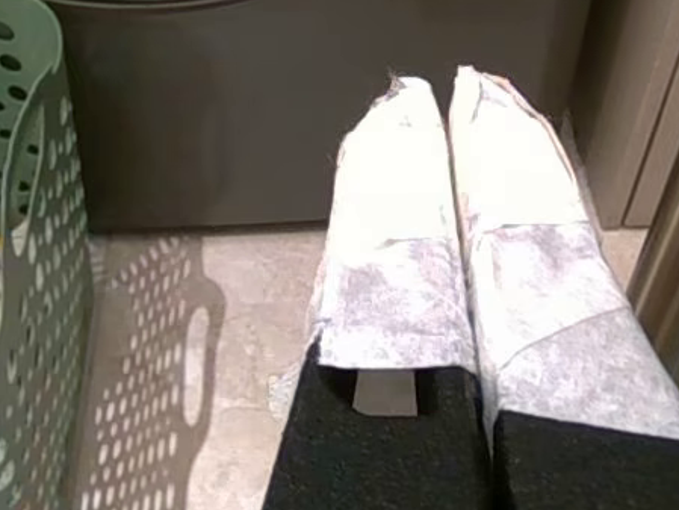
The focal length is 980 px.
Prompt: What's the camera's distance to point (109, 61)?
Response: 0.699 meters

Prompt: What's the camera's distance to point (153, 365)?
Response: 0.819 meters

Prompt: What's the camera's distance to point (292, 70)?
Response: 0.712 meters

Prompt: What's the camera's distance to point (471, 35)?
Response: 0.699 meters

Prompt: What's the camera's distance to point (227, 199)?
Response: 0.829 meters

